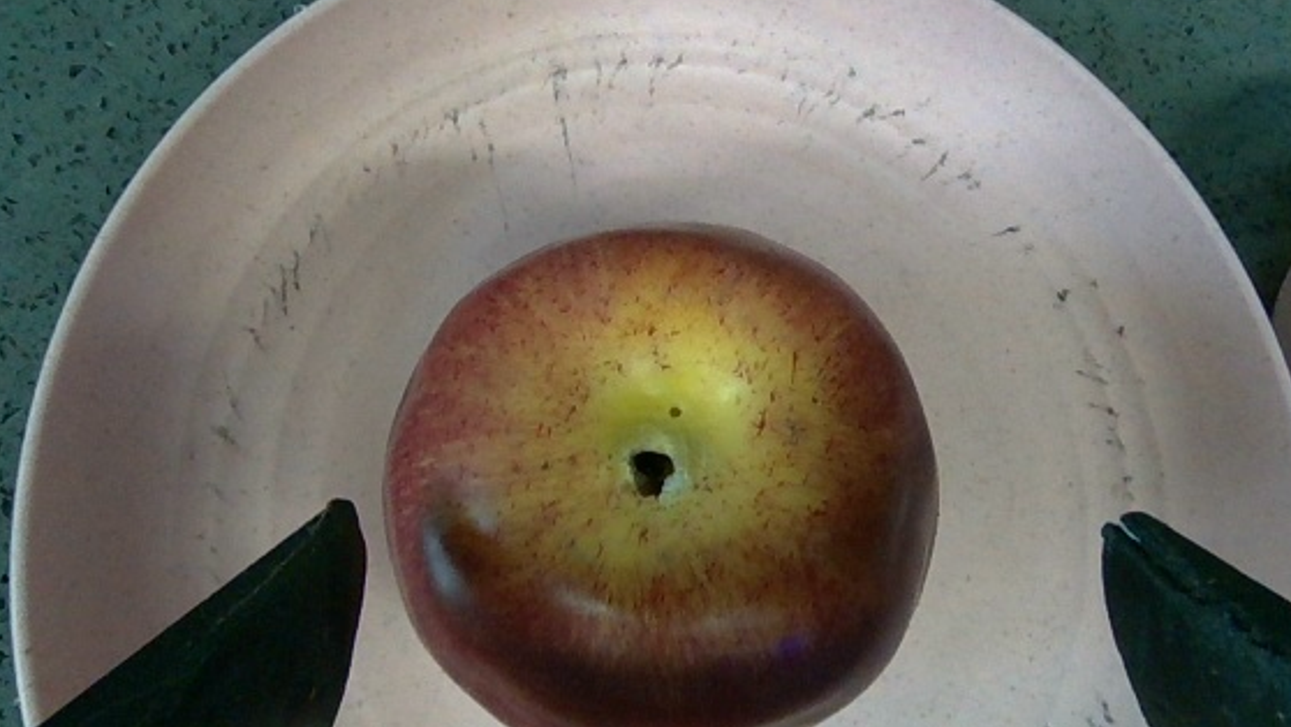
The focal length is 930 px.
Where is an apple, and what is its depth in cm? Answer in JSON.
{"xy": [662, 482], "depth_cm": 10.9}
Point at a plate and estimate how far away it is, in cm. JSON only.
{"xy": [540, 79], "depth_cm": 19.2}
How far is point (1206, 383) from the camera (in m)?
0.184
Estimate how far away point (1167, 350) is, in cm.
18.9
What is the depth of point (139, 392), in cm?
15.2
